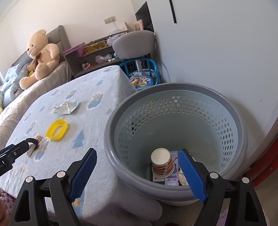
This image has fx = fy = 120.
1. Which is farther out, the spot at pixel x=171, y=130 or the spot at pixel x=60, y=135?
the spot at pixel x=171, y=130
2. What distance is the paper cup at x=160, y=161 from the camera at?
0.299 m
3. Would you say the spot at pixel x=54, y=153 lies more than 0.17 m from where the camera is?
yes
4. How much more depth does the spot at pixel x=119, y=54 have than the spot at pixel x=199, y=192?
0.893 m
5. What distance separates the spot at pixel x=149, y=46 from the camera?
0.929 m
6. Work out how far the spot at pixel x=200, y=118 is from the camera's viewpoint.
0.302 m
